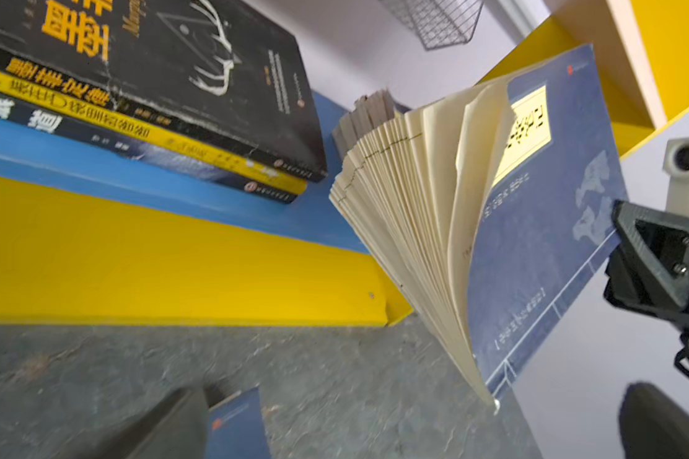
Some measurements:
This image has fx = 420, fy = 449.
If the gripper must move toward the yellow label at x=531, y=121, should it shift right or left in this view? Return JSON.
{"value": "right"}
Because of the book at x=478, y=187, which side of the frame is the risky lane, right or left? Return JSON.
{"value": "right"}
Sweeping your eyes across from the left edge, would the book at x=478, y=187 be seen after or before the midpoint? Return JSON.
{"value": "after"}
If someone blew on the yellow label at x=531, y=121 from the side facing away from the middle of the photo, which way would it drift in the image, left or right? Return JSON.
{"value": "left"}
